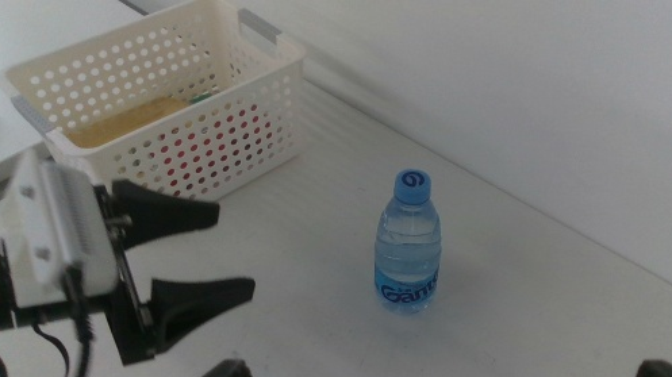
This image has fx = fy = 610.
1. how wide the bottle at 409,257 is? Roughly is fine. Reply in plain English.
Close to 6 centimeters.
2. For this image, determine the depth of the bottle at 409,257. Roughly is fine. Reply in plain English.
Roughly 56 centimeters from the viewpoint.
